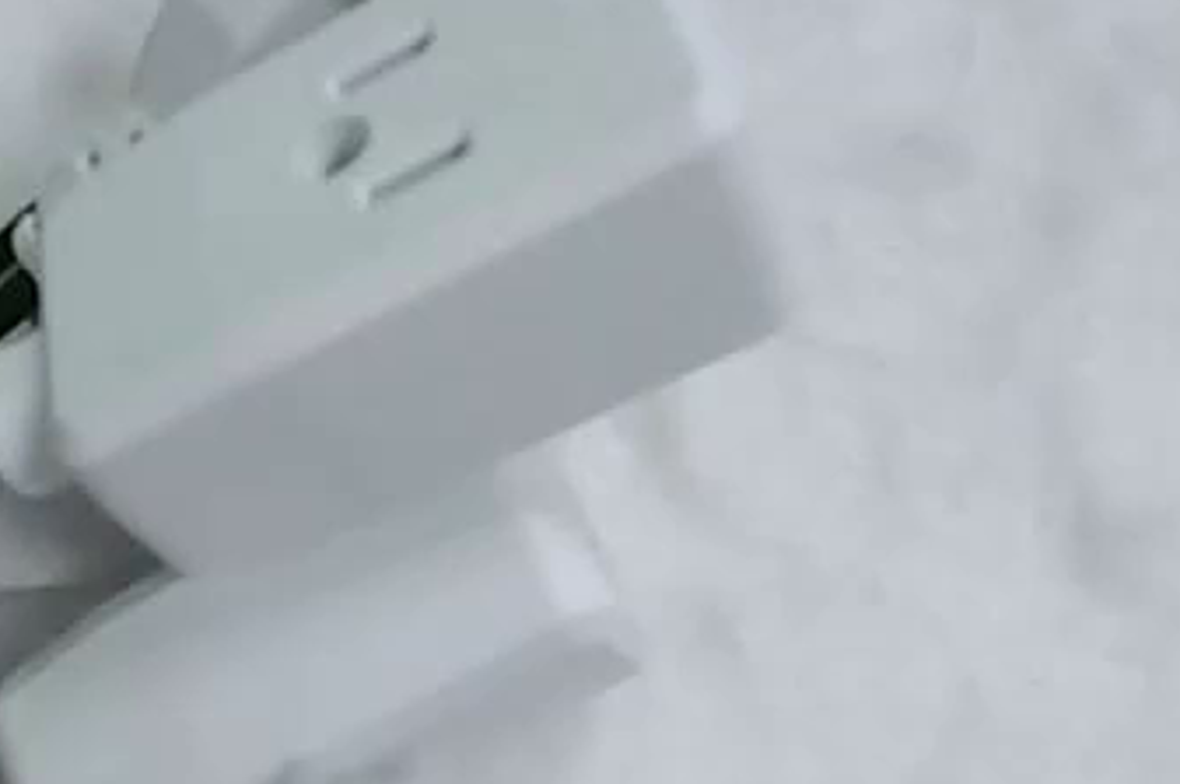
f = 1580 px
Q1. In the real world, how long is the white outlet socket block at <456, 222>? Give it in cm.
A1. 4.8 centimetres

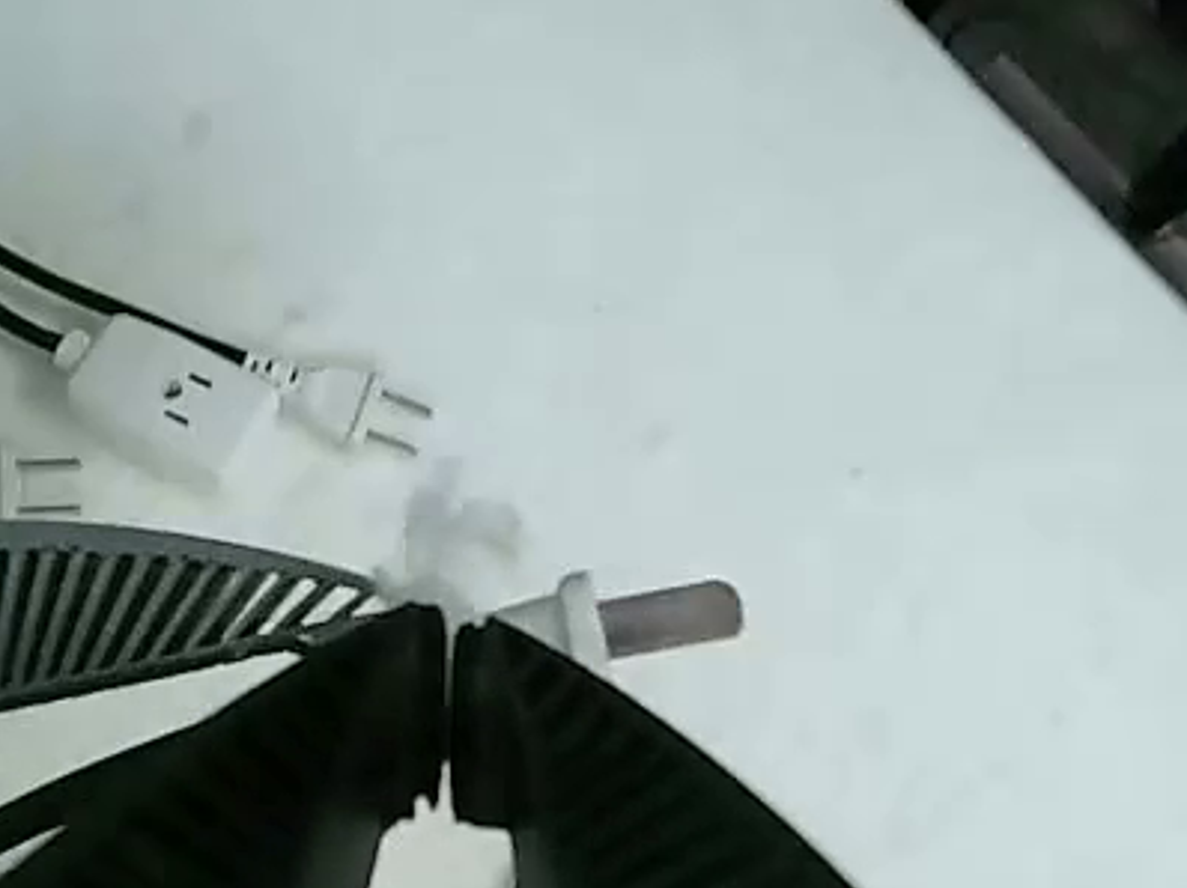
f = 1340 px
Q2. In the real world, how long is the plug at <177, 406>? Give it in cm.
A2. 5.6 centimetres

